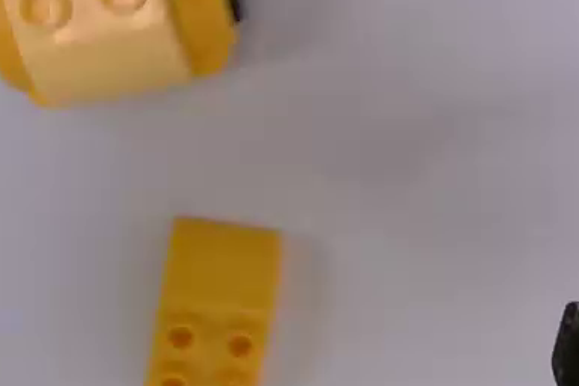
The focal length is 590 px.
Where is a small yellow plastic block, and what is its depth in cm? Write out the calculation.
Location: (219, 297)
Edges: (159, 312), (271, 331)
Span in the image = √((271 − 159)² + (331 − 312)²) = 114 px
True span ≈ 3.2 cm
Depth = focal length × true span ÷ span in the image = 590 × 3.2 ÷ 114 = 16.6 cm
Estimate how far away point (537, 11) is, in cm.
16.9
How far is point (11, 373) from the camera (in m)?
0.190
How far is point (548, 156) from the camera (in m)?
0.180
